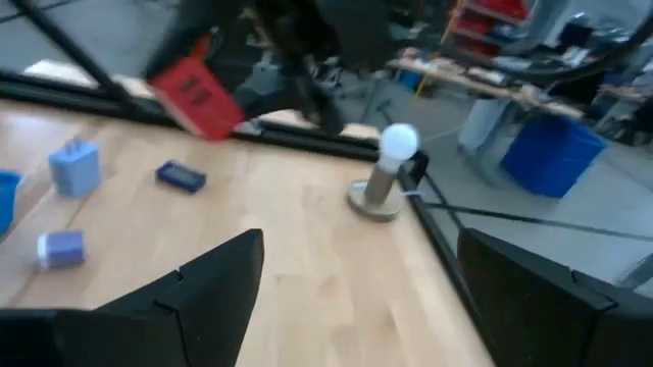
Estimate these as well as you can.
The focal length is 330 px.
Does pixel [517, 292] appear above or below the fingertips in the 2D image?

below

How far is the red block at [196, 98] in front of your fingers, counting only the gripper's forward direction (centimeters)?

approximately 10.4cm

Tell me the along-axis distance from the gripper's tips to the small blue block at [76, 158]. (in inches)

approximately 10.9in

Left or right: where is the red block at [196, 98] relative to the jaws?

left

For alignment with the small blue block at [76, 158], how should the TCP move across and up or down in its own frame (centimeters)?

31.0cm left and 5.1cm down

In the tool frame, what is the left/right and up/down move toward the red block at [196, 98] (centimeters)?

8.9cm left and 3.5cm up

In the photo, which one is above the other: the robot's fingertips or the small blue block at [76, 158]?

the small blue block at [76, 158]

